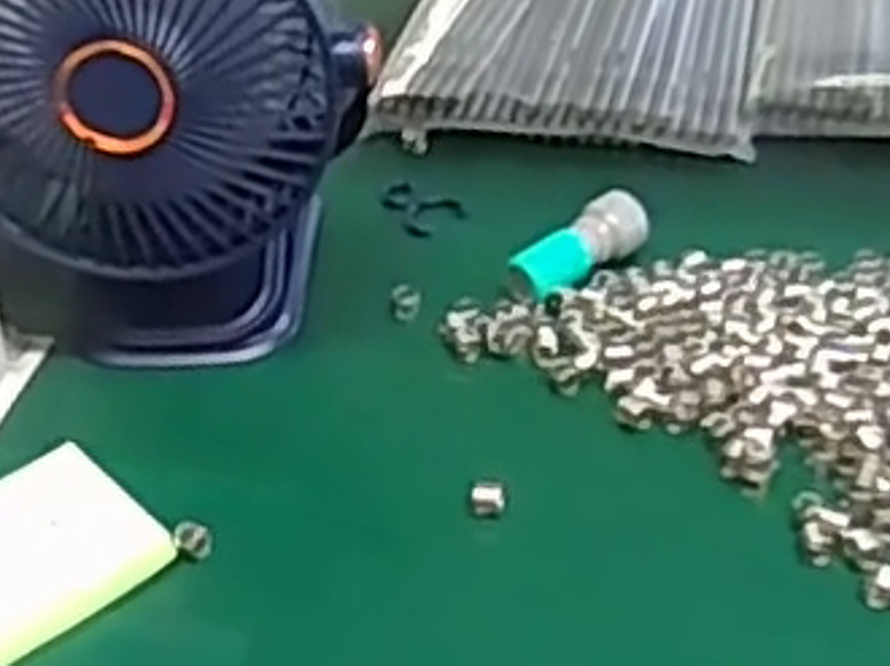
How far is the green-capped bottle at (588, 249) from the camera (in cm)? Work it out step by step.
Opposite edges: (517, 289), (643, 205)
Actual size ~ 6.0 cm
Size in the image = sqrt((643 - 517)**2 + (289 - 205)**2) = 151 px
Focal length ~ 1620 px
Distance from the camera = focal length * actual size / size in the image = 1620 * 6.0 / 151 = 64.4 cm
